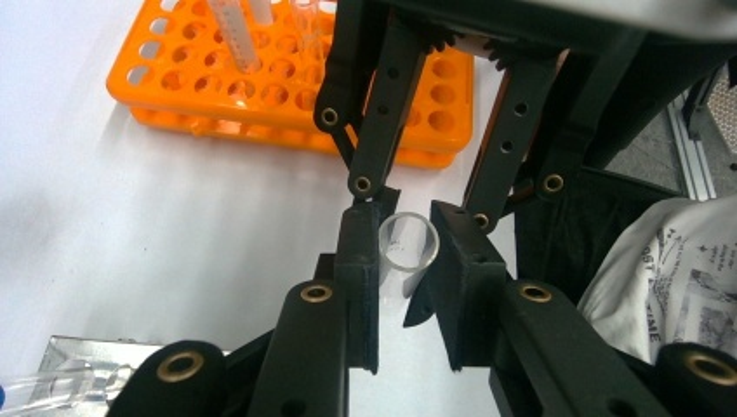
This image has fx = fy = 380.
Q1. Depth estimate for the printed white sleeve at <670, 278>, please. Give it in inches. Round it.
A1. 13 inches

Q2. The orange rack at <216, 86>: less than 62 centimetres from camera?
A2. Yes

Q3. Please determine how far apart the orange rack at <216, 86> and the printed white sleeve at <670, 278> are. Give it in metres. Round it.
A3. 0.39 metres

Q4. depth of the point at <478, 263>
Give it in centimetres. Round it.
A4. 7 centimetres

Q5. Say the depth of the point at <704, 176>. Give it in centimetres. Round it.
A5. 106 centimetres

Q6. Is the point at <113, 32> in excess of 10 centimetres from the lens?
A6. Yes

